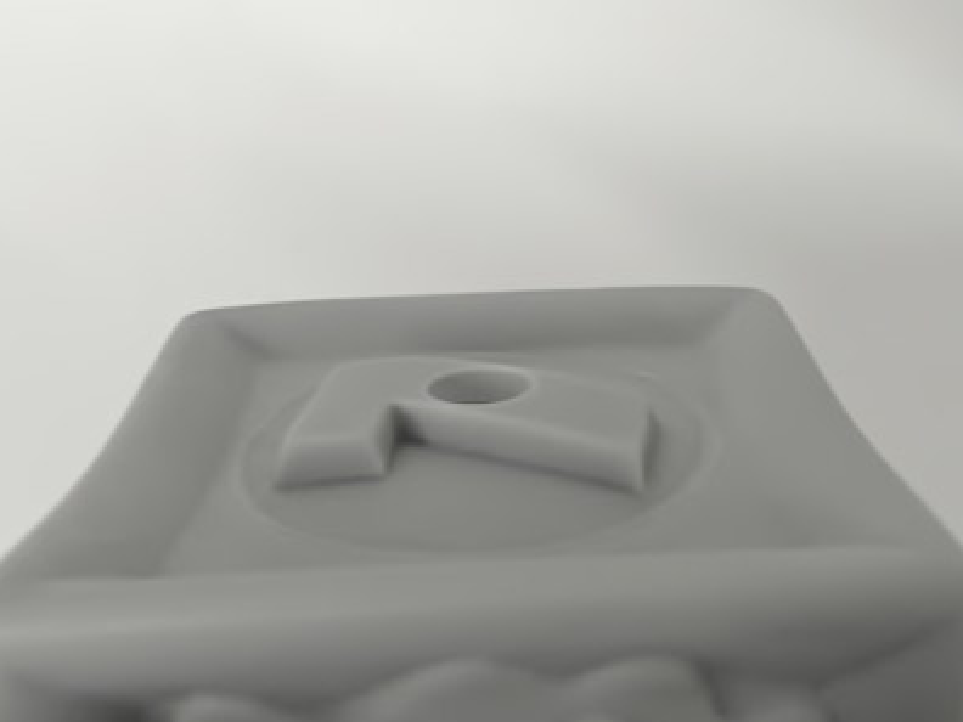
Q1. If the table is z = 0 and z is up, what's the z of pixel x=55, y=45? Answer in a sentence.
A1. Measured up from the table, pixel x=55, y=45 is at 0.0 cm.

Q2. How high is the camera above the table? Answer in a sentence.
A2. The lens's height over the table is 21.4 cm.

